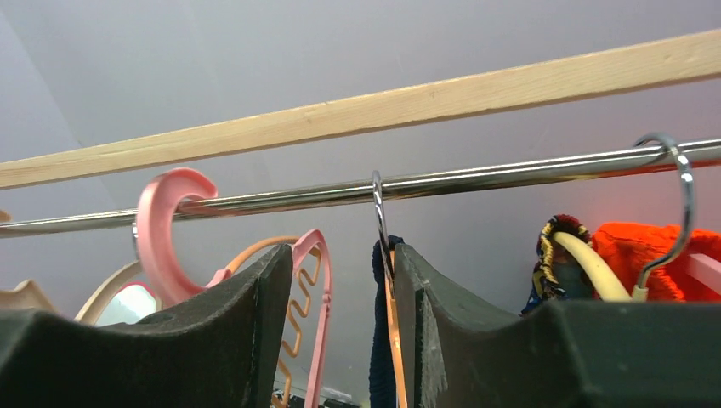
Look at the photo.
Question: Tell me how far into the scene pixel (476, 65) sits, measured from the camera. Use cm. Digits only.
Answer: 35.6

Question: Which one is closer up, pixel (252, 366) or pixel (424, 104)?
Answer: pixel (252, 366)

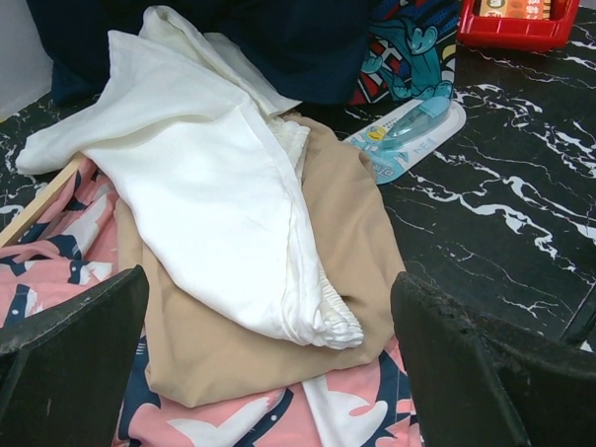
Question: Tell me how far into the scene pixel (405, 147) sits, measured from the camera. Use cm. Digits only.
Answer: 47.8

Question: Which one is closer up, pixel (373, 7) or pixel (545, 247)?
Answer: pixel (545, 247)

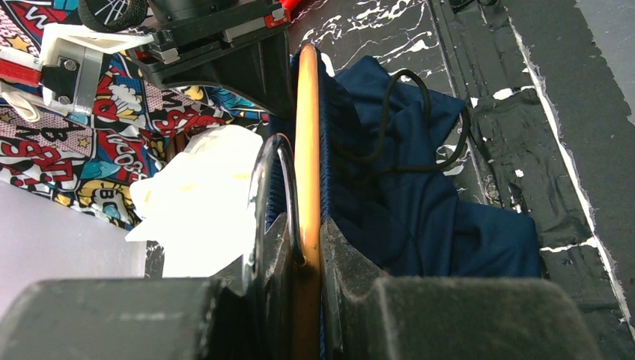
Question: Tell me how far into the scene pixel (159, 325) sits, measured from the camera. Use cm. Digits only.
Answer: 3.1

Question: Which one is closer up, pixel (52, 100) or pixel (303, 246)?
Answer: pixel (303, 246)

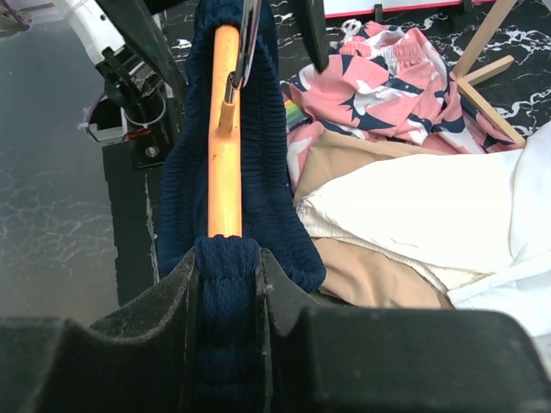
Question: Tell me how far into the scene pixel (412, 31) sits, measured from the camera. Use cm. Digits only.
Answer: 58.3

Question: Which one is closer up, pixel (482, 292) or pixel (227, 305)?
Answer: pixel (227, 305)

